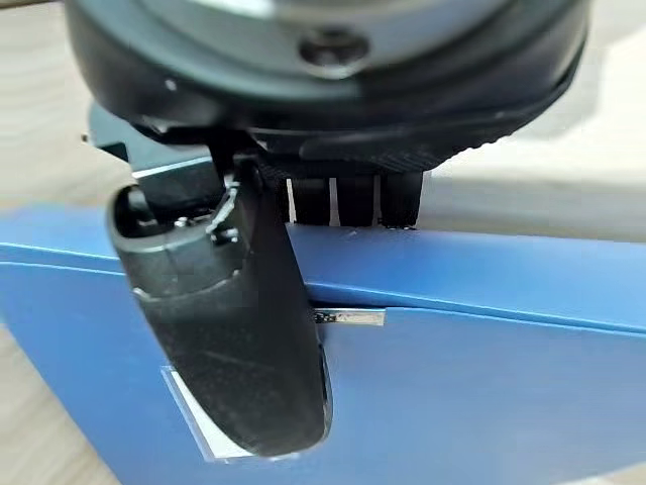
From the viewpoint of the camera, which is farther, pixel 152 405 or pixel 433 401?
pixel 152 405

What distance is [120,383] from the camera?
0.403ft

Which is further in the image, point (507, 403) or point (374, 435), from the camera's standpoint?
point (374, 435)

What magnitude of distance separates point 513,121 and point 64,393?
18.8 centimetres

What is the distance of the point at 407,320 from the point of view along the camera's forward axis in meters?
0.087

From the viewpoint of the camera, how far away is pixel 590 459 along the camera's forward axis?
125mm

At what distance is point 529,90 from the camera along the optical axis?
0.056 metres

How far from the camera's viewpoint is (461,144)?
0.066m

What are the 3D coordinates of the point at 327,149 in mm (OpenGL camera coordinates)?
(2, 21, -63)

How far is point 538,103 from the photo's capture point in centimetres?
6.0

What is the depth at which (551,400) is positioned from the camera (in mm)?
103

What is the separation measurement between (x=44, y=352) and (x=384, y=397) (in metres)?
0.130

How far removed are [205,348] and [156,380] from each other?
0.073 m

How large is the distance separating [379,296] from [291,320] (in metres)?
0.027

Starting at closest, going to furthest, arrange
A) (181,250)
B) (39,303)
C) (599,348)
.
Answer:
(181,250) < (599,348) < (39,303)

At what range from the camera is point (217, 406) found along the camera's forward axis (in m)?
0.074

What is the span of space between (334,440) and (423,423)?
3.8cm

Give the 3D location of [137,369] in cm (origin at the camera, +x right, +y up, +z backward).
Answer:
(-6.7, -4.3, -11.6)

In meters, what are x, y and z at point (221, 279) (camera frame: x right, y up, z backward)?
(-0.017, -0.005, -0.054)

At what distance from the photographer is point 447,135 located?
6.2cm

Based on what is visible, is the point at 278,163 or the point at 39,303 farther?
the point at 39,303

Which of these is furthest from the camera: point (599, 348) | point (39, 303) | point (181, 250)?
point (39, 303)

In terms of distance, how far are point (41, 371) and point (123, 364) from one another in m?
0.041
